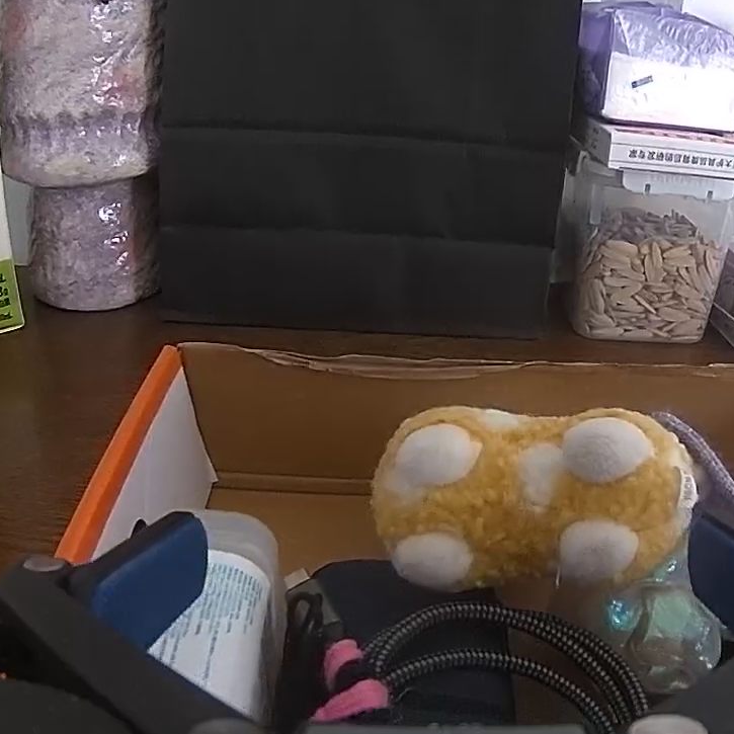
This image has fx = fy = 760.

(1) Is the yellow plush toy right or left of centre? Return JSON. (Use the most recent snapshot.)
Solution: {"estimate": "right"}
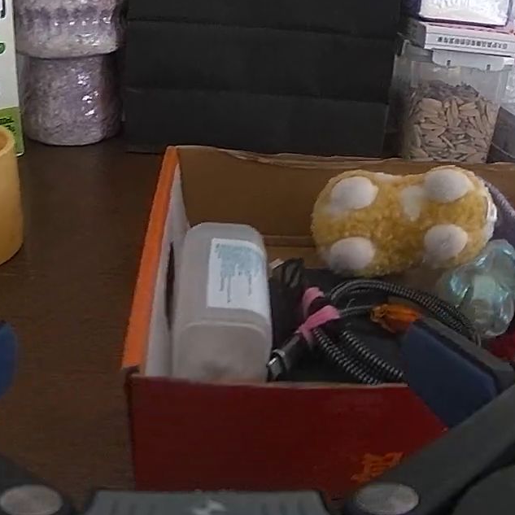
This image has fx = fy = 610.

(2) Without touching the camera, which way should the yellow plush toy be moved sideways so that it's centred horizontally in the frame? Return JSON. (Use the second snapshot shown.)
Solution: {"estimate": "left"}
